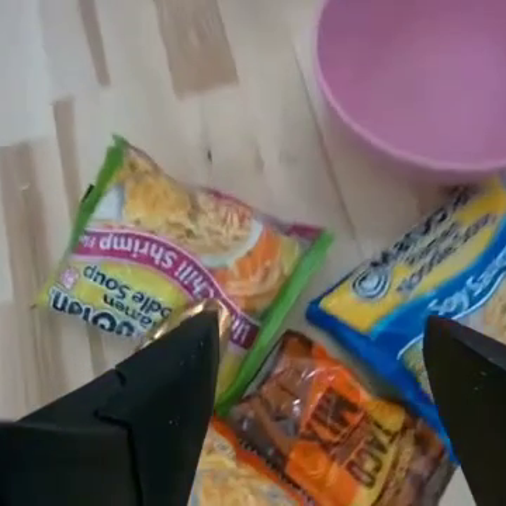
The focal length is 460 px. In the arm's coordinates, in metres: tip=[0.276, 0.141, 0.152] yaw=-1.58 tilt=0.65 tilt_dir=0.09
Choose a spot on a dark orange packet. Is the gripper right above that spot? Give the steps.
Dark orange packet: pixel (322, 420)
Where the gripper would land: (321, 365)
Gap right in the image ≈ 0.000 m
Gap up in the image ≈ -0.029 m
Image right, in the arm's axes = (cos(yaw), sin(yaw)) = (cos(-1.58), sin(-1.58)) = (-0.009, -1.000)
Image up, in the arm's axes = (-sin(yaw), cos(yaw)) = (1.000, -0.009)
Move = gap right × image right + gap up × image up = 0.000 × (-0.009, -1.000) + (-0.029) × (1.000, -0.009) = (-0.029, 0.000) m
Goal = tip + move = (0.276, 0.141) + (-0.029, 0.000) = (0.247, 0.141) m
Distance to move = √((-0.029)² + 0.000²) = 0.029 m
Lined up (within 0.02 m)? 0.029 ≥ 0.02, so no
